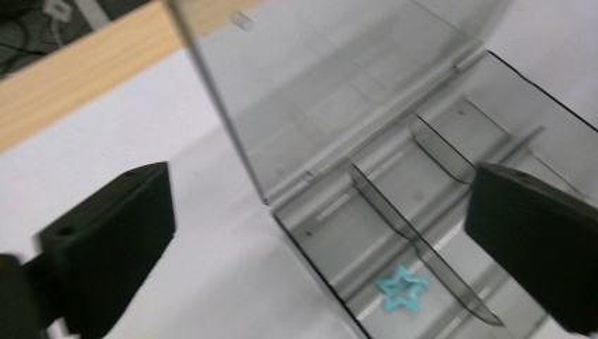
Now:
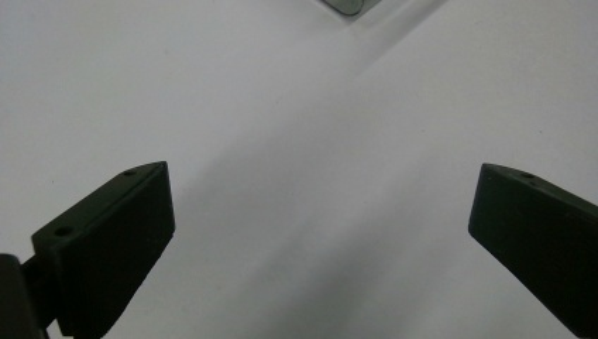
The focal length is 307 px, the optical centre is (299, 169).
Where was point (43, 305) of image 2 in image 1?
on the gripper
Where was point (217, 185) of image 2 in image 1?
out of view
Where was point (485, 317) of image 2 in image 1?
out of view
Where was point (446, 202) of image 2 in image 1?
out of view
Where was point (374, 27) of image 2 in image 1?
out of view
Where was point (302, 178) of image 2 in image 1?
out of view
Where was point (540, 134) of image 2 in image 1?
out of view
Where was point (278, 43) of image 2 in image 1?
out of view
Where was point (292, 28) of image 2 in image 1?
out of view
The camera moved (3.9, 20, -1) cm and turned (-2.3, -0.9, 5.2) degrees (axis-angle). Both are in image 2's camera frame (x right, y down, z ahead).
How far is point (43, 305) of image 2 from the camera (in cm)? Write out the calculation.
In image 1: it moves with the camera, so can't triangulate
Depth ~ 5.3 cm
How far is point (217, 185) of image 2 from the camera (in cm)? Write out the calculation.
In image 1: out of view, so can't triangulate
Depth ~ 15.5 cm
